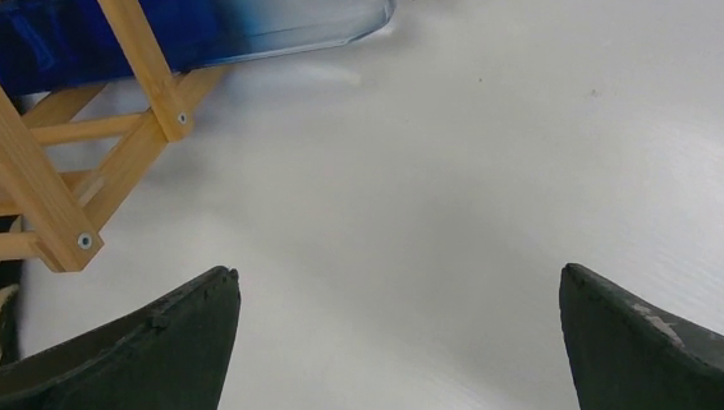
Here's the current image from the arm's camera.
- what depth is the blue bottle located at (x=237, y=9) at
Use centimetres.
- 33 cm from the camera.
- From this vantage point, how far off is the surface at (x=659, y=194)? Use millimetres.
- Around 321 mm.
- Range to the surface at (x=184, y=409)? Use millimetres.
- I'd say 113 mm.
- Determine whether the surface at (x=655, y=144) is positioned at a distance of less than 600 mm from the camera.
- yep
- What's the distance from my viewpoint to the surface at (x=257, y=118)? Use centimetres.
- Roughly 41 cm from the viewpoint.
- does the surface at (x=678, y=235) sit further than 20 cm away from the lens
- yep
